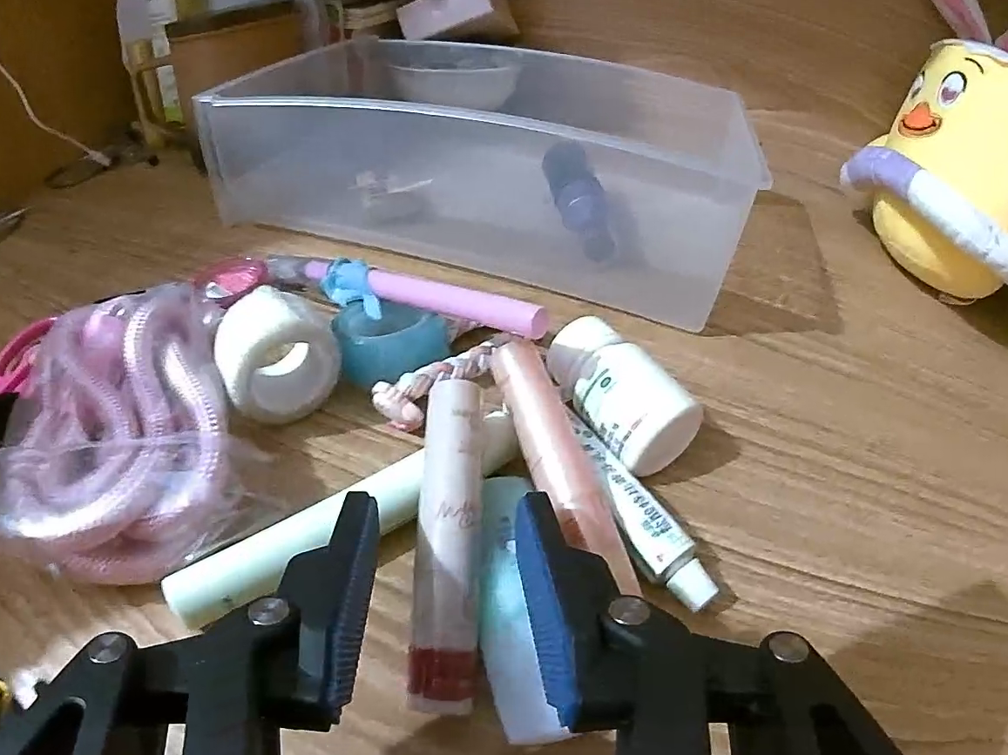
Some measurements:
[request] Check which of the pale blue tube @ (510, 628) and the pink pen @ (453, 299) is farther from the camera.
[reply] The pink pen sits farther back.
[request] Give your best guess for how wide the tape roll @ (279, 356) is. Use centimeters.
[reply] I'd say 4 cm.
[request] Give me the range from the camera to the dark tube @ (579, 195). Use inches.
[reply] It's about 7 in away.
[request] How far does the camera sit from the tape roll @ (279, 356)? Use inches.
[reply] About 6 in from the camera.
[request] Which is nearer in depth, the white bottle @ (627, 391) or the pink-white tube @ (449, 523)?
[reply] Pretty sure it's the pink-white tube.
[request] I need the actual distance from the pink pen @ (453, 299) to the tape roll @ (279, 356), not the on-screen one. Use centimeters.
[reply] I'd say 6 cm.
